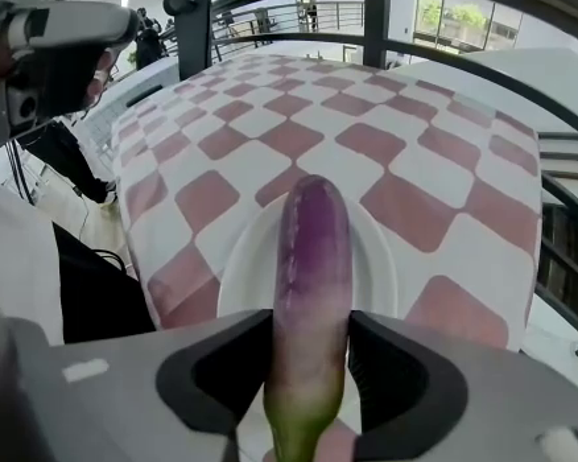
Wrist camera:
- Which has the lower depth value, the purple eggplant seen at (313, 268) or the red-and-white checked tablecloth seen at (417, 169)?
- The purple eggplant
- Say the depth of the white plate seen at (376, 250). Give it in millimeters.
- 148 mm
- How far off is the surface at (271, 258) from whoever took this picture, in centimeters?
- 16.2 cm
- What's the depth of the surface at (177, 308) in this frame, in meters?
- 0.164 m
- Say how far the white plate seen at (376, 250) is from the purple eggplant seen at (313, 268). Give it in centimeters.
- 7.7 cm
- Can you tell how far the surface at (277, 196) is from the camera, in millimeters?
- 210 mm
